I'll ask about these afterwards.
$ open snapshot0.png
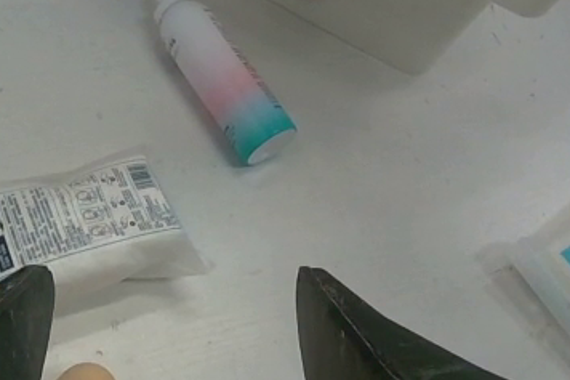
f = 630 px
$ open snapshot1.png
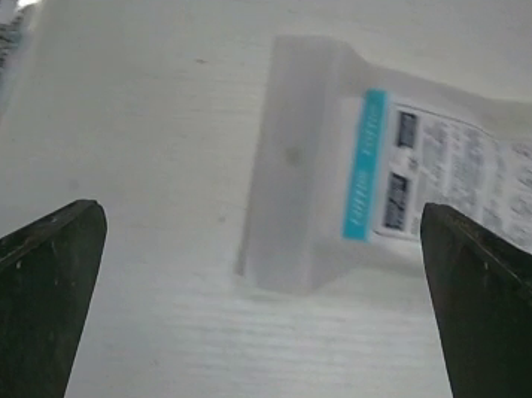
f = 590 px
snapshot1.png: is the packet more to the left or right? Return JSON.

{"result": "right"}

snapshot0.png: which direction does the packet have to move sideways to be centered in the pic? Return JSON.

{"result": "right"}

